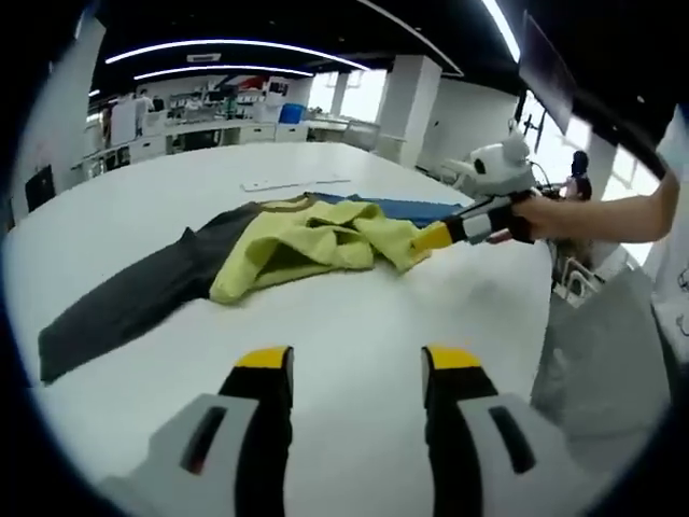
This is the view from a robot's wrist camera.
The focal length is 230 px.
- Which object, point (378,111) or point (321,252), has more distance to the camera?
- point (378,111)
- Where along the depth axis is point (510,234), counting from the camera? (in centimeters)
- 27 cm
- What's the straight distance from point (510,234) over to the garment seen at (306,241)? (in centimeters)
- 28 cm
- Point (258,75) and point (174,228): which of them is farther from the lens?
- point (258,75)
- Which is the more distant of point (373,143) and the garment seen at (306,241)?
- point (373,143)
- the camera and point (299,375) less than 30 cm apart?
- yes
